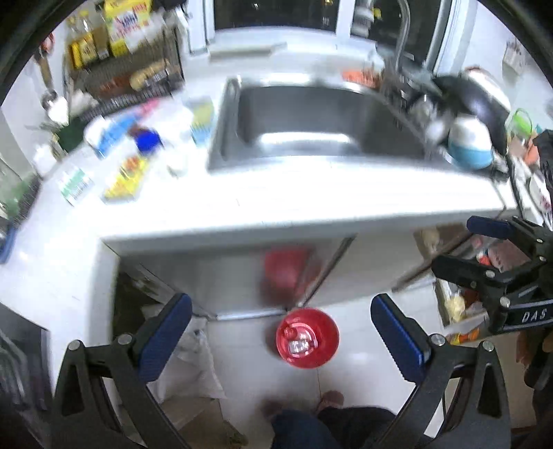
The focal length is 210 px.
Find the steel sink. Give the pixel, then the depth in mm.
(311,127), 594 mm

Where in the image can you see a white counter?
(276,200)

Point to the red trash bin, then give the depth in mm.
(307,338), 760 mm

